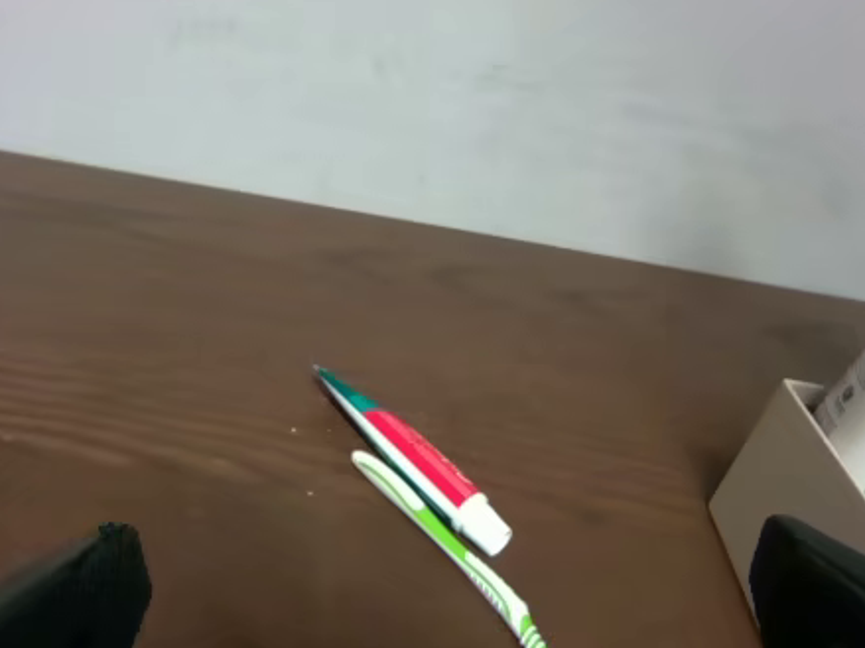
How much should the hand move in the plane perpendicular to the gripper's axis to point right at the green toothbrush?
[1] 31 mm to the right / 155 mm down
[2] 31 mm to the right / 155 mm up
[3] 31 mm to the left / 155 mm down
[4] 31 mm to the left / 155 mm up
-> 1
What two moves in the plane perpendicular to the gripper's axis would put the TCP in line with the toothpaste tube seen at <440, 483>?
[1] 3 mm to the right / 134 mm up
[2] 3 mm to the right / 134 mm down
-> 2
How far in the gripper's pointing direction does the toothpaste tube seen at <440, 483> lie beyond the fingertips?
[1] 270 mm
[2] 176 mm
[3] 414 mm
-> 2
